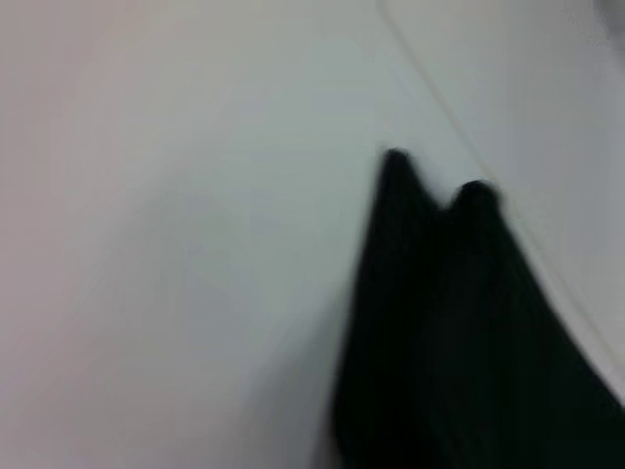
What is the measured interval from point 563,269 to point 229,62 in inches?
13.20

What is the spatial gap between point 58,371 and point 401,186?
0.590ft

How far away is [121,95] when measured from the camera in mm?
170

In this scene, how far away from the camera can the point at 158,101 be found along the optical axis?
0.180 metres

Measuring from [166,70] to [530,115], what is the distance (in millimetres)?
362

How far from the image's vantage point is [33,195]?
0.468ft

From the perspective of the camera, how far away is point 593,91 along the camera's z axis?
2.213 feet

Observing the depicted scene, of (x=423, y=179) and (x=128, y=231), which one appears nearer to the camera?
(x=128, y=231)

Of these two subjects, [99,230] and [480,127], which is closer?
[99,230]

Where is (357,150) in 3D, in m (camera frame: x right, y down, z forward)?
(0.023, -0.038, 0.261)

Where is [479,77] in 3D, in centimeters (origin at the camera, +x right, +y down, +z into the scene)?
(11.6, -10.7, 40.1)

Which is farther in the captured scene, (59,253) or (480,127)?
(480,127)

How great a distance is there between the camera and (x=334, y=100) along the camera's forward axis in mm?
256

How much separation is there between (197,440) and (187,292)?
4.0cm

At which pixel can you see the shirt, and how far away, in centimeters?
[459,332], 26.5 centimeters

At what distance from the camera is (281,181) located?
216mm

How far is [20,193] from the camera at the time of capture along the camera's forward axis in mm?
140

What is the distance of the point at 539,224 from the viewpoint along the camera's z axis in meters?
0.427
